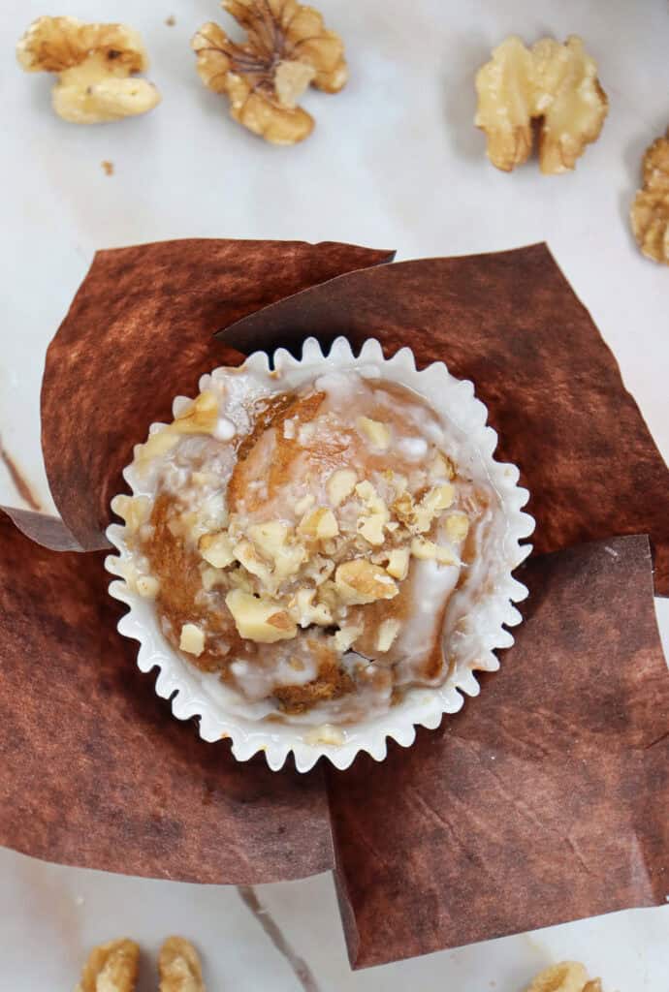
### Set the gripper width for the white fluted paper liner: how wide is it, in mm?
68 mm.

### What's the walnut half at pixel (89, 69)'s width, in mm?
19 mm.

### Does the muffin measure wider than 30 mm across? Yes or no?
Yes.

### please estimate depth for the muffin
Use mm.
276 mm.

